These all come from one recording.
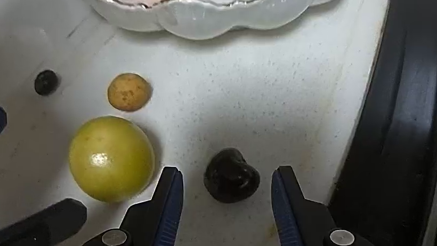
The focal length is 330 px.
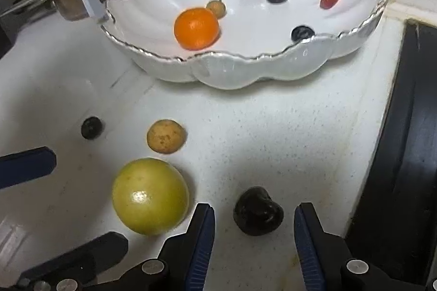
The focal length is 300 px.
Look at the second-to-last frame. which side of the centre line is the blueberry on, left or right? left
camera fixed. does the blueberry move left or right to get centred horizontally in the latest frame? right
